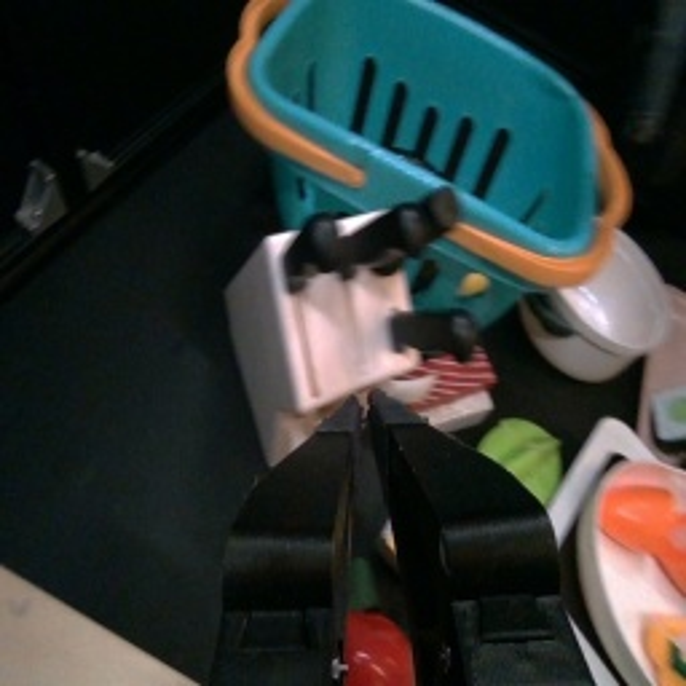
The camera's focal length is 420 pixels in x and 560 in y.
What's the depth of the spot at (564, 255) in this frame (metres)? 0.241 m.
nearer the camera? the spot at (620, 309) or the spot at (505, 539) The spot at (505, 539).
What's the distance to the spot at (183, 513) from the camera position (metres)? 0.264 m.
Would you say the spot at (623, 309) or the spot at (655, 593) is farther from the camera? The spot at (623, 309).
